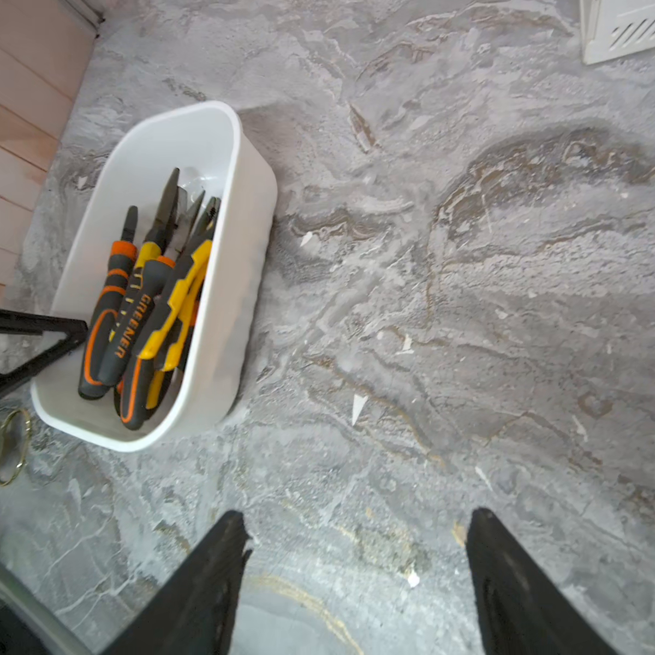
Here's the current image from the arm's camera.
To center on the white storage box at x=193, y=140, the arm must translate left.
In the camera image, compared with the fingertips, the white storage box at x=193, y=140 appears higher.
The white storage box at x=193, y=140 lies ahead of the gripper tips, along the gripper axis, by 28.5cm.
